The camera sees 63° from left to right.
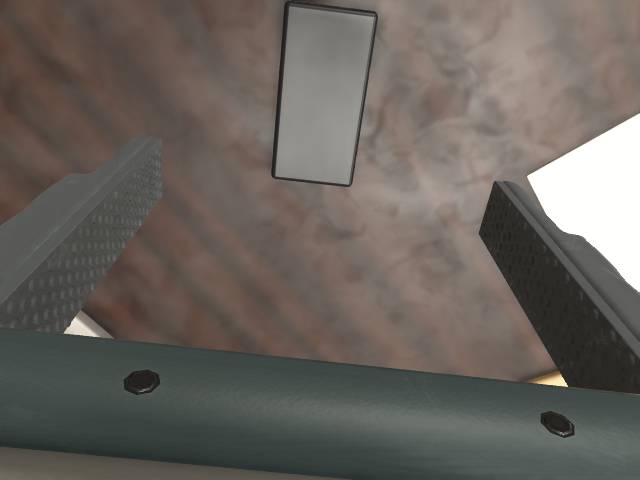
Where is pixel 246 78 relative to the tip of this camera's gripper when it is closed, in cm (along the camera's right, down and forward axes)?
(-5.7, -9.8, 17.6)

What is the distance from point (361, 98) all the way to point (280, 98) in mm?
59

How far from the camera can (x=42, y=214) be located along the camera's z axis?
0.132 metres

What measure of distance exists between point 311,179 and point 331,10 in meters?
0.123

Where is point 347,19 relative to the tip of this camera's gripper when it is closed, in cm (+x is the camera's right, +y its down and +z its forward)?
(1.6, -13.0, 15.0)

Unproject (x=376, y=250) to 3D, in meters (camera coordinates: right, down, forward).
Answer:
(0.049, 0.009, 0.449)

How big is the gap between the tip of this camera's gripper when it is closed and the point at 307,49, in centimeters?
19.5

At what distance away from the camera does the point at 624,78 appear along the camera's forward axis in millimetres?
382

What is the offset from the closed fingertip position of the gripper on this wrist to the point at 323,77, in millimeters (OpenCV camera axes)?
(0, -96, 168)

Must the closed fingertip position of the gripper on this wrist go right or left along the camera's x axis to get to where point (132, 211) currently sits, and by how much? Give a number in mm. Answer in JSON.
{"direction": "left", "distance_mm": 64}

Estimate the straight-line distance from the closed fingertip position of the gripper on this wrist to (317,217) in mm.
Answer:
227

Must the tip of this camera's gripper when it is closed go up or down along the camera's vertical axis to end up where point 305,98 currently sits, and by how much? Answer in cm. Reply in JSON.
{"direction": "up", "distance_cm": 8.3}

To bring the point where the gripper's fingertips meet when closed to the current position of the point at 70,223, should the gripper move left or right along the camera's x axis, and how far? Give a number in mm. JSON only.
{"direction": "left", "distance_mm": 65}

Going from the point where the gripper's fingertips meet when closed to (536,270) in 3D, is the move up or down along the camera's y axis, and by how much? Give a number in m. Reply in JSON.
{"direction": "down", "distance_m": 0.030}

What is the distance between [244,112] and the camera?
39.5 centimetres

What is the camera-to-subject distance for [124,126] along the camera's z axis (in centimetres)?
40.0

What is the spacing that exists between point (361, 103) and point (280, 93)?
0.196 feet

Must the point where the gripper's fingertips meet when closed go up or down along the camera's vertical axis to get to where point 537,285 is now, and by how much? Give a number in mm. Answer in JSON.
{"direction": "down", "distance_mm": 35}

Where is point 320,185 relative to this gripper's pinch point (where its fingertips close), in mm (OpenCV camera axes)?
(-2, -23, 214)

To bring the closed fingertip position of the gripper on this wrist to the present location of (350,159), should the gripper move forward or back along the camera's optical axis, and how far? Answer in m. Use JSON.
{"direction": "forward", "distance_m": 0.196}
